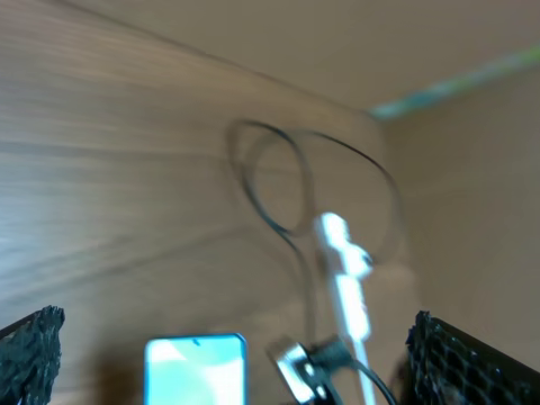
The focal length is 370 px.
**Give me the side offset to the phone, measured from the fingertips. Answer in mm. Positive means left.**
+35

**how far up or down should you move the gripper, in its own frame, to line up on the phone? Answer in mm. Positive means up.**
-157

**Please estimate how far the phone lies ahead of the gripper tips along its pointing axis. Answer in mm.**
121

